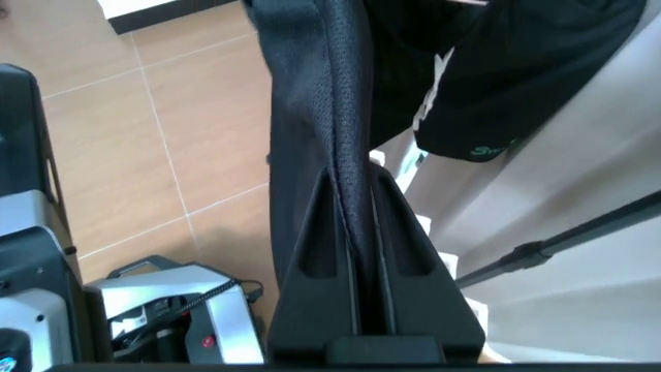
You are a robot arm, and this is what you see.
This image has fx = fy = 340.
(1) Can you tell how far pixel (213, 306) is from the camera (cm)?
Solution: 90.2 centimeters
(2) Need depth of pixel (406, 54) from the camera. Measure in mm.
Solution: 421 millimeters
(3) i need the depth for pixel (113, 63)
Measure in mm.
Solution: 1489 millimeters
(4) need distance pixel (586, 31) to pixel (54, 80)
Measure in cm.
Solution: 185.8 centimeters
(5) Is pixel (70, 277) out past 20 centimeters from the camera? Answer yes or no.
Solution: yes
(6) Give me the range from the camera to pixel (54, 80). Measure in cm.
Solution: 143.6 centimeters
